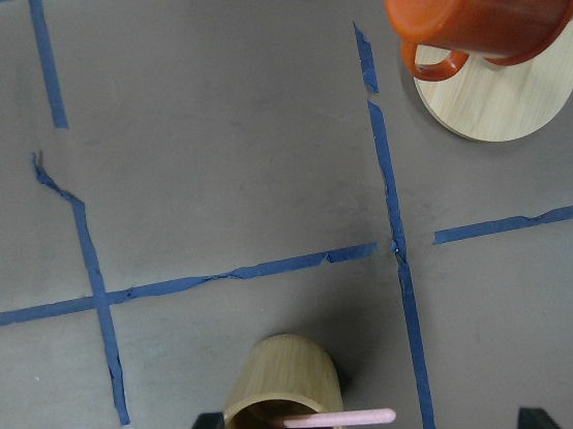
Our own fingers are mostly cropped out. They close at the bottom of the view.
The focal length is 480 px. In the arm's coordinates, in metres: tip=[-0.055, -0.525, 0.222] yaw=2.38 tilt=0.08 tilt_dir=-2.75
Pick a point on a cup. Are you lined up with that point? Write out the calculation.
Cup: pixel (507, 31)
Going straight down, the gripper lands at: (340, 316)
Gap right in the image ≈ 0.076 m
Gap up in the image ≈ 0.161 m
Image right, in the arm's axes = (cos(yaw), sin(yaw)) = (cos(2.38), sin(2.38)) = (-0.724, 0.690)
Image up, in the arm's axes = (-sin(yaw), cos(yaw)) = (-0.690, -0.724)
Move = gap right · image right + gap up · image up = 0.076 · (-0.724, 0.690) + 0.161 · (-0.690, -0.724) = (-0.166, -0.064) m
New position = tip + move = (-0.055, -0.525) + (-0.166, -0.064) = (-0.221, -0.589) m
Length of the move = √((-0.166)² + (-0.064)²) = 0.178 m
Lined up (within 0.02 m)? 0.178 ≥ 0.02, so no
